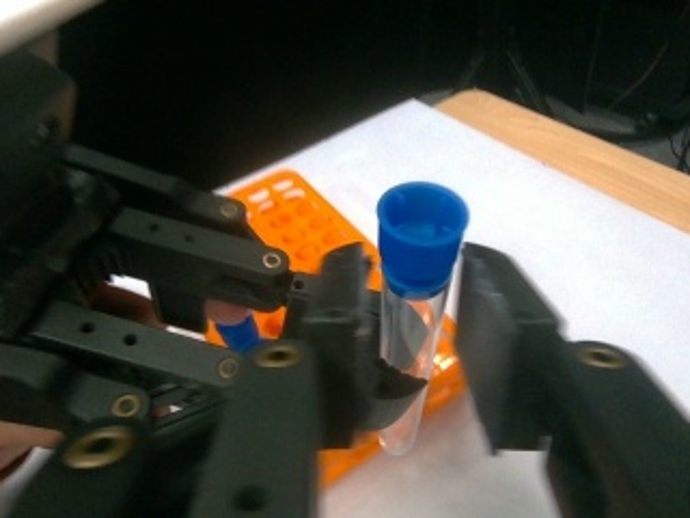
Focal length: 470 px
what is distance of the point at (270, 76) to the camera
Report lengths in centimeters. I'd say 103.6 centimeters.
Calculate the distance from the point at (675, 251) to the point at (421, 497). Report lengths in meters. Somewhere around 0.257 meters.
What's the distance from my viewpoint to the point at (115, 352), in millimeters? 110 millimeters from the camera.
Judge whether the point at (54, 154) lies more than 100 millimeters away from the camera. yes
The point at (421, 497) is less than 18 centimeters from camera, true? no
